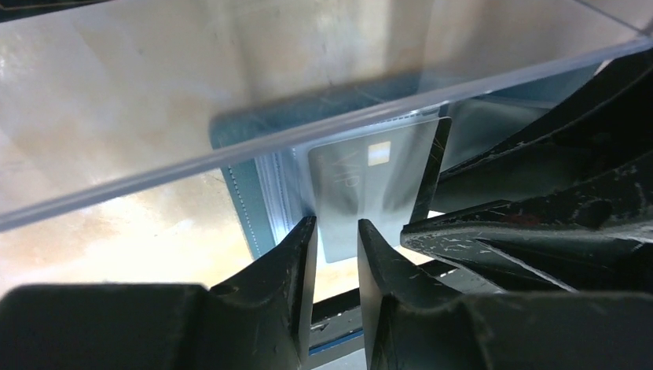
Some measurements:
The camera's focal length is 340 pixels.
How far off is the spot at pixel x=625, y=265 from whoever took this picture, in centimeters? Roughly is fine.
I'd estimate 11 cm.

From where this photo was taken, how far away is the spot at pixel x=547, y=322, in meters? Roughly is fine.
Somewhere near 0.03 m.

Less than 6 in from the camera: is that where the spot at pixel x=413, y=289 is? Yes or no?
Yes

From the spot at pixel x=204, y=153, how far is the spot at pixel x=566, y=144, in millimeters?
The distance is about 127 mm.

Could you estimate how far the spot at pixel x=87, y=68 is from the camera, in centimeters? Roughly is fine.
I'd estimate 9 cm.

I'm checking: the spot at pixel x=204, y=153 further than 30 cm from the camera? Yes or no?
No

